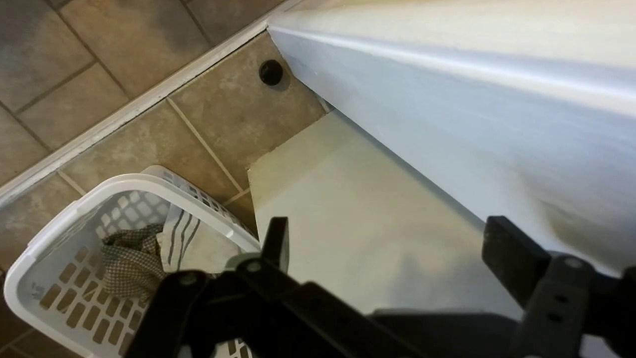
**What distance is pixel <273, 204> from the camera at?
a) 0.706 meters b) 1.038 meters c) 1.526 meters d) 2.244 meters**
a

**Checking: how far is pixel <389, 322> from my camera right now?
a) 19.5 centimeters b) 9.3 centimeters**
b

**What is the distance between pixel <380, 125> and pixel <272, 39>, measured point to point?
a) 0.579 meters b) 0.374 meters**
a

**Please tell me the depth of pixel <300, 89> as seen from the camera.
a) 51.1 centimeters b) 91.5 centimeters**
b

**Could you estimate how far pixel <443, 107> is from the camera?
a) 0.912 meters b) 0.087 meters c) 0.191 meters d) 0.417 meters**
c

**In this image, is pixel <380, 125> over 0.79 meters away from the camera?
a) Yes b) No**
b

